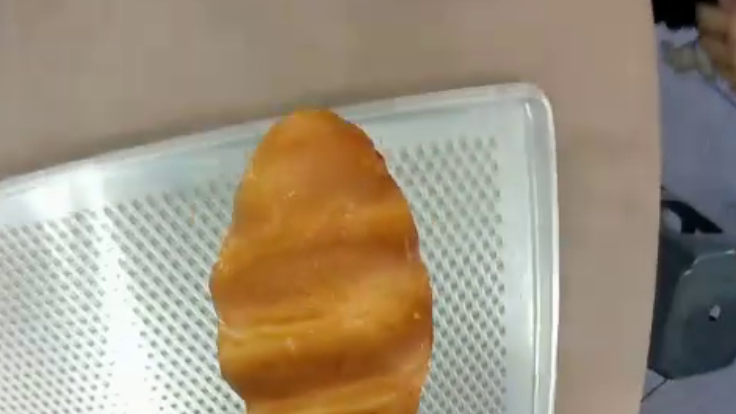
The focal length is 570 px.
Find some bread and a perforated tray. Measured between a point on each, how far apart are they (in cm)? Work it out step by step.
Bread: pixel (321, 287), depth ≈ 10.6 cm
Perforated tray: pixel (39, 303), depth ≈ 29.1 cm
Difference in the image plane ≈ 15.8 cm
Depth difference = 29.1 − 10.6 = 18.5 cm
Distance = √(difference in the image plane² + depth difference²) = √(15.8² + 18.5²) = 24.3 cm
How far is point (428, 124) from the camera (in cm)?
27.9
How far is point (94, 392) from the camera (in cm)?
31.2
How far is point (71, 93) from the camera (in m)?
0.257
